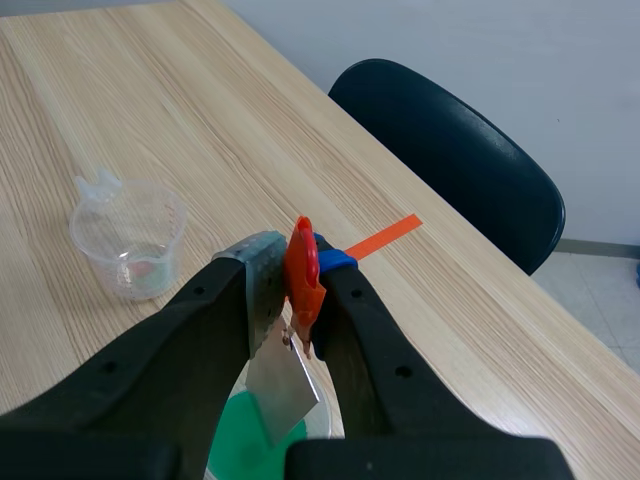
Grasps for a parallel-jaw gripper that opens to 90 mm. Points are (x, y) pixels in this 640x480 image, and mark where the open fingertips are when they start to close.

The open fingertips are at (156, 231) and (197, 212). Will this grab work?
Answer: Yes

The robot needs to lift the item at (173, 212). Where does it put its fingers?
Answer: [[158, 225], [195, 216]]

